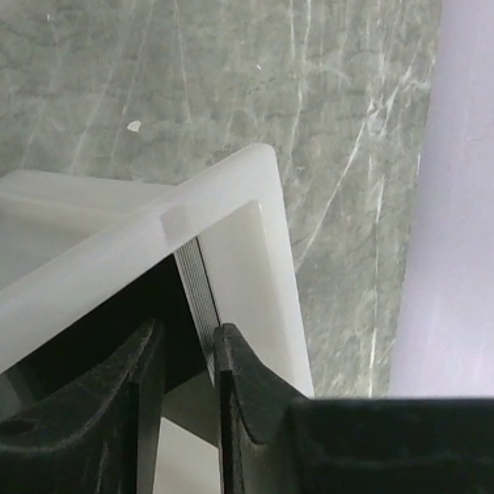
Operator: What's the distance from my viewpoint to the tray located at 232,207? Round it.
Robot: 12 cm.
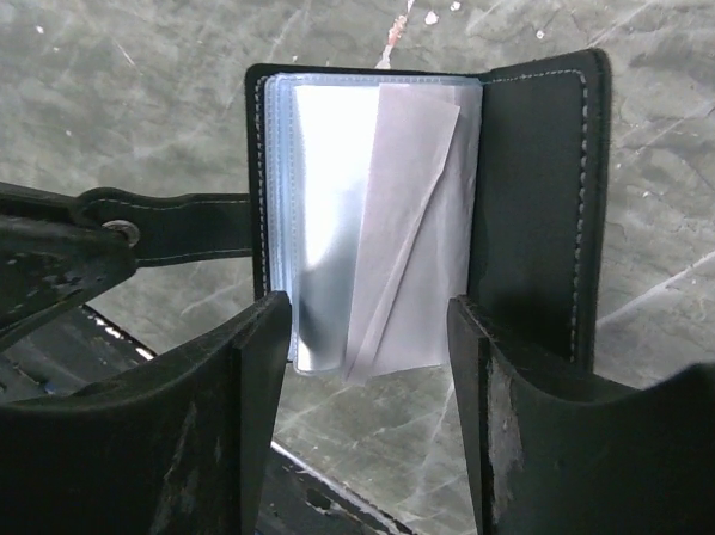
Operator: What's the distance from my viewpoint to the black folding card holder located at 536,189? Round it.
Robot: 12 cm.
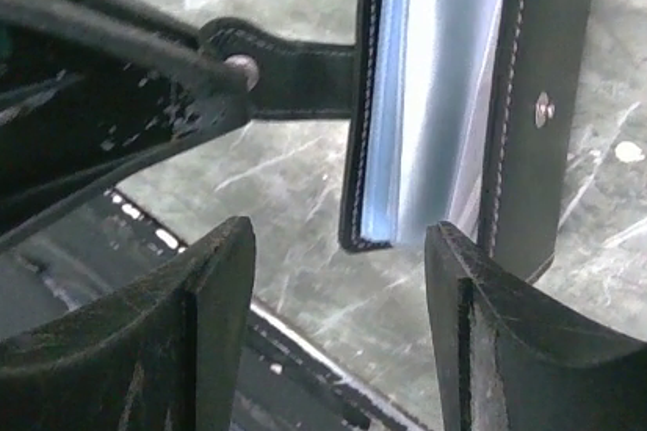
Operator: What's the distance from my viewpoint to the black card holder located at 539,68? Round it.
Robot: 16 cm.
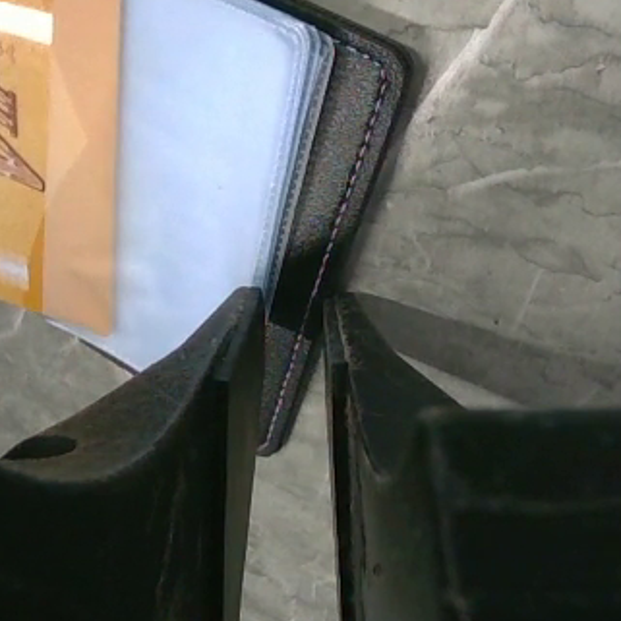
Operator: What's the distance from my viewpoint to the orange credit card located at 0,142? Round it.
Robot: 16 cm.
